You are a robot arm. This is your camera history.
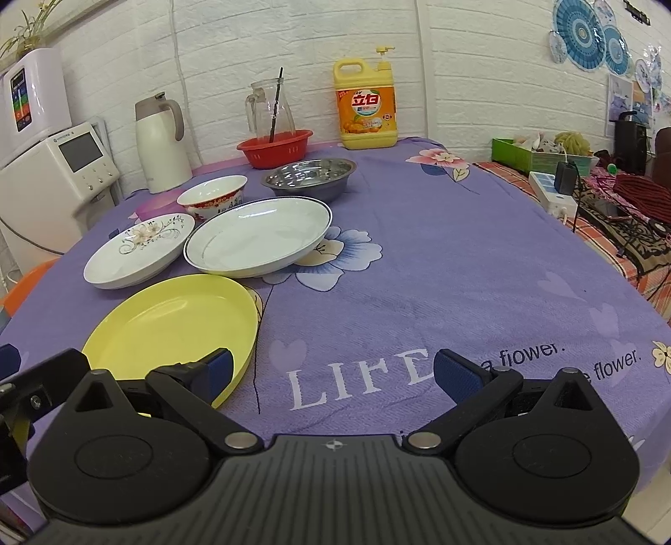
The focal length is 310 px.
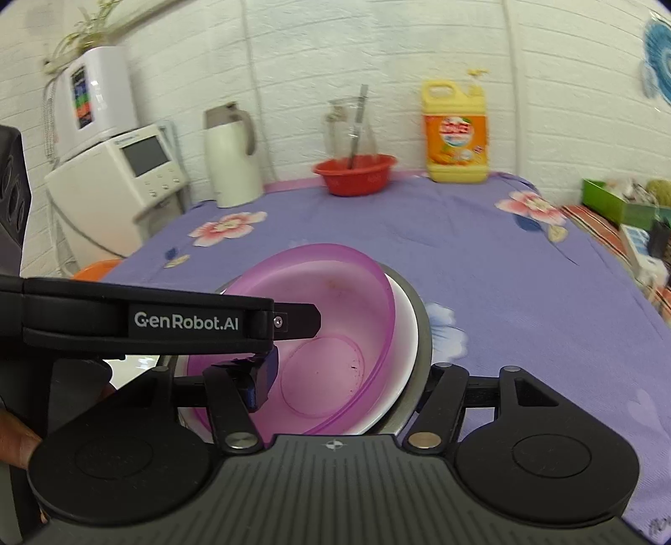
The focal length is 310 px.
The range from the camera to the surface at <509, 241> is 38cm.
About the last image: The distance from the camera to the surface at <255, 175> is 72cm.
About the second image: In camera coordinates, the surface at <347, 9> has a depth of 54cm.
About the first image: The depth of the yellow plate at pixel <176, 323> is 26cm.
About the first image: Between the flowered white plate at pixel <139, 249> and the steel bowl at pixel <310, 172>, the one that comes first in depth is the flowered white plate.
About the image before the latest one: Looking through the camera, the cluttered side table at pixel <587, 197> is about 59cm away.
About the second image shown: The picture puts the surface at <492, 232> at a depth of 41cm.
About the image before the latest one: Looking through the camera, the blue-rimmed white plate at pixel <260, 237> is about 37cm away.
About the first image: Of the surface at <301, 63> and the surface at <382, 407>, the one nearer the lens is the surface at <382, 407>.
